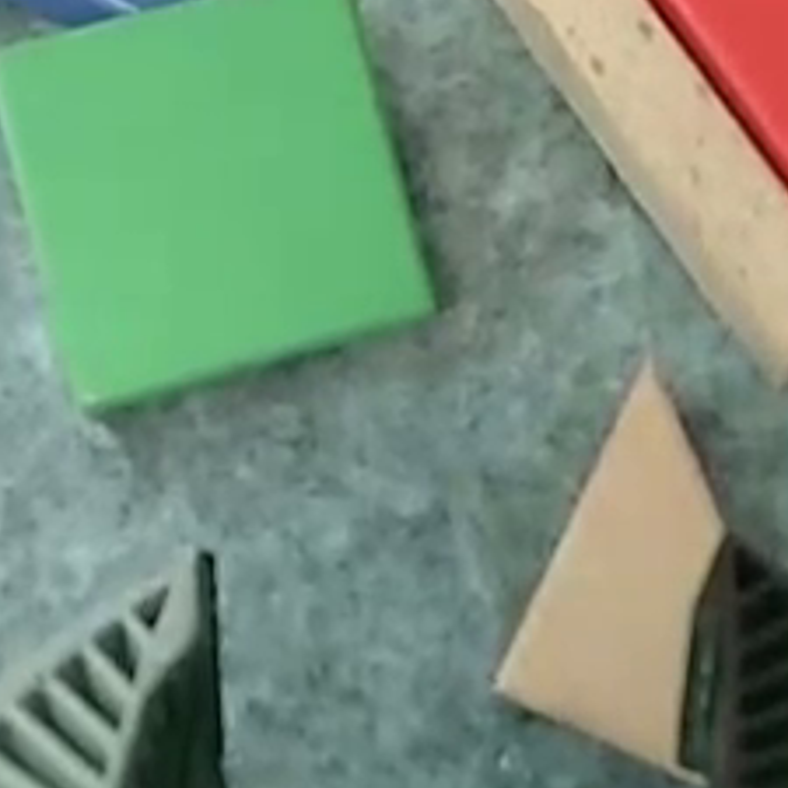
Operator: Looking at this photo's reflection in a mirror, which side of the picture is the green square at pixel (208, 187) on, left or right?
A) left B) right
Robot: B)
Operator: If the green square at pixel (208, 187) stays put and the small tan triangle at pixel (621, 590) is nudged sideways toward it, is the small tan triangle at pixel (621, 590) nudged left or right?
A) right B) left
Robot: B)
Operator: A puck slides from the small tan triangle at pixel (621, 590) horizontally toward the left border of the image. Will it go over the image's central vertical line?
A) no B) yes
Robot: B)
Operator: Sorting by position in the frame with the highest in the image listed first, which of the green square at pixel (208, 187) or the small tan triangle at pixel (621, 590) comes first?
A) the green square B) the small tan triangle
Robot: A)
